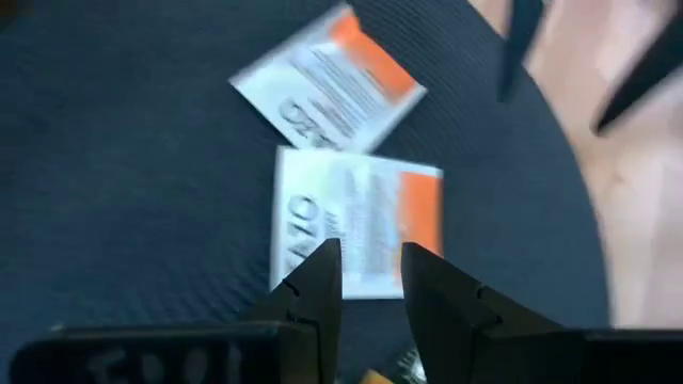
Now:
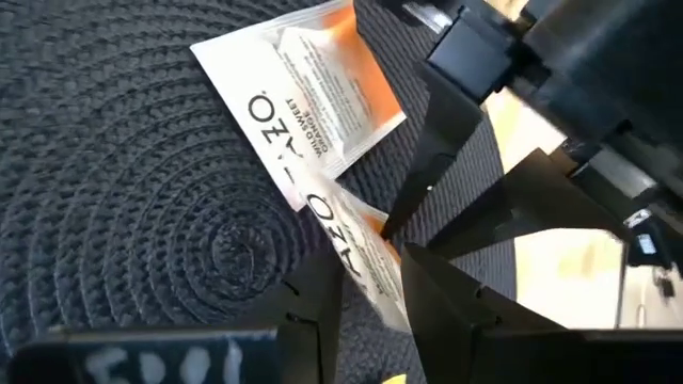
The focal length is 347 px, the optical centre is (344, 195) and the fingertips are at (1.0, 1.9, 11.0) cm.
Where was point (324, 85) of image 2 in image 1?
[342, 84]
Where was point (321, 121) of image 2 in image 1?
[344, 112]
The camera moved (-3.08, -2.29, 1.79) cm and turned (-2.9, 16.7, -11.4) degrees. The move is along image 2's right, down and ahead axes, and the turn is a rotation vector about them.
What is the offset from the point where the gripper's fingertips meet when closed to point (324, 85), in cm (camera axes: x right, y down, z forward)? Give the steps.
Match in image 1: (342, 84)
Lens distortion: small
Without the rotation = (342, 84) rotated by (2.9, -16.7, 11.4) degrees = (263, 51)
Disparity in x = 263 - 324 = -61 px
Pixels from centre = 263 - 344 = -81 px
Depth = (focal length * move right - pixels from centre * move ahead) / disparity = (347 * (-3.08) - (-81) * 1.79) / (-61) = (-1068.76 - (-144.99)) / (-61) = -923.77 / (-61) = 15.1 cm
Right of the camera = (x - centre x) * depth / focal length = (324 - 344) * 15.1 / 347 = -0.9 cm
Down from the camera = (y - centre y) * depth / focal length = (85 - 195) * 15.1 / 347 = -4.8 cm
From the fingertips = (right, down, depth) - fingertips = (-0.9, -4.8, 15.1) - (1.0, 1.9, 11.0) = (-1.9, -6.7, 4.1) cm
If I closed now, would that point be between the fingertips? no
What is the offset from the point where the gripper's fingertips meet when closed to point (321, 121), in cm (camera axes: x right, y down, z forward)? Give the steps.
Match in image 1: (344, 112)
Lens distortion: small
Without the rotation = (344, 112) rotated by (2.9, -16.7, 11.4) degrees = (259, 81)
Disparity in x = 259 - 321 = -62 px
Pixels from centre = 259 - 344 = -85 px
Depth = (focal length * move right - pixels from centre * move ahead) / disparity = (347 * (-3.08) - (-85) * 1.79) / (-62) = (-1068.76 - (-152.15)) / (-62) = -916.61 / (-62) = 14.8 cm
Right of the camera = (x - centre x) * depth / focal length = (321 - 344) * 14.8 / 347 = -1.0 cm
Down from the camera = (y - centre y) * depth / focal length = (121 - 195) * 14.8 / 347 = -3.2 cm
From the fingertips = (right, down, depth) - fingertips = (-1.0, -3.2, 14.8) - (1.0, 1.9, 11.0) = (-2.0, -5.1, 3.8) cm
If I closed now, would that point be between the fingertips? no
